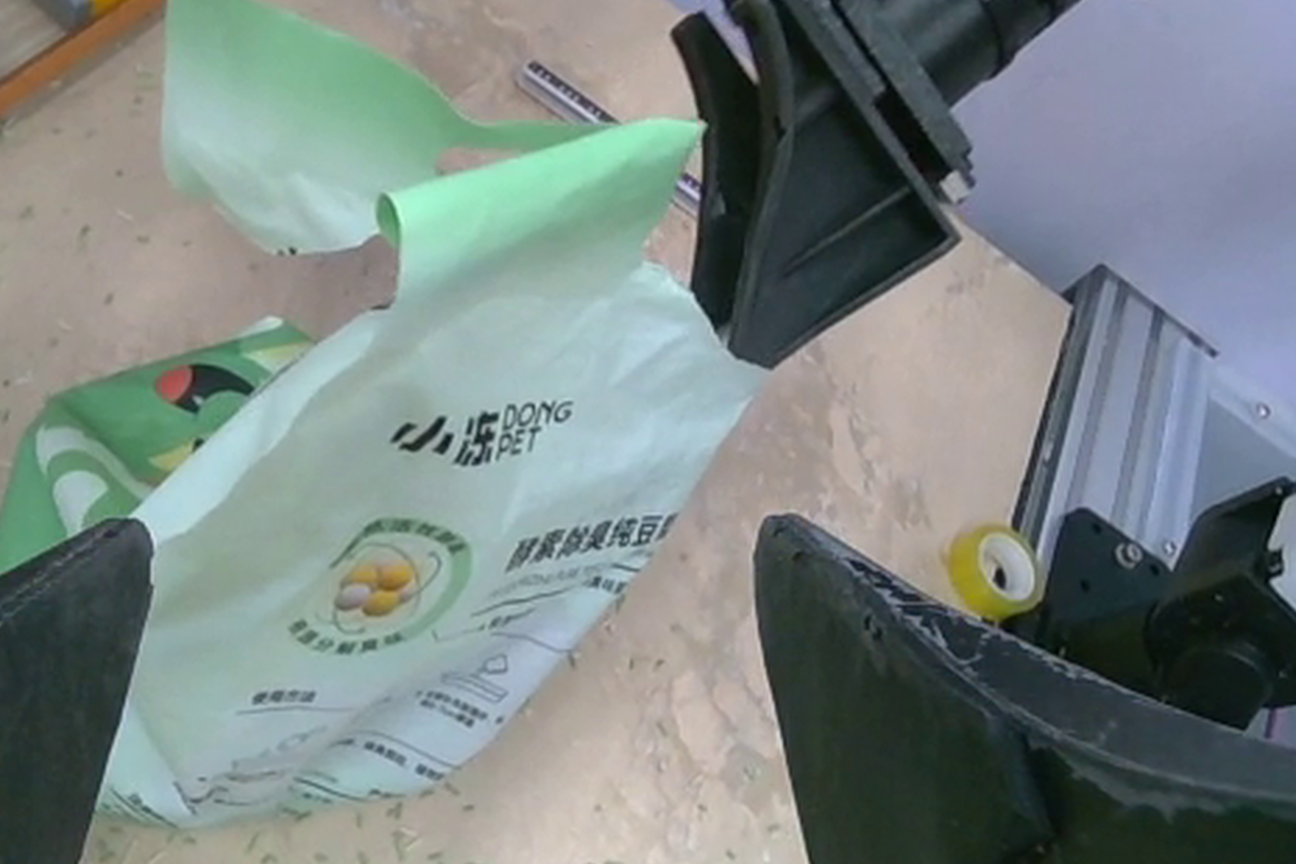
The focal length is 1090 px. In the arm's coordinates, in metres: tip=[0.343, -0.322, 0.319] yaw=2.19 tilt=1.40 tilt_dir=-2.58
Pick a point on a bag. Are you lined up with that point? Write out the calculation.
Bag: pixel (405, 508)
Where the gripper would land if it went straight down: (240, 801)
Offset right in the picture ~ 0.018 m
Offset up in the picture ~ 0.049 m
Picture right, in the arm's axes = (cos(yaw), sin(yaw)) = (cos(2.19), sin(2.19)) = (-0.580, 0.814)
Picture up, in the arm's axes = (-sin(yaw), cos(yaw)) = (-0.814, -0.580)
Move = offset right * picture right + offset up * picture up = 0.018 * (-0.580, 0.814) + 0.049 * (-0.814, -0.580) = (-0.050, -0.014) m
Target = tip + move = (0.343, -0.322) + (-0.050, -0.014) = (0.293, -0.336) m
Distance to move = sqrt((-0.050)**2 + (-0.014)**2) = 0.052 m
Lined up (within 0.02 m)? 0.052 >= 0.02, so no
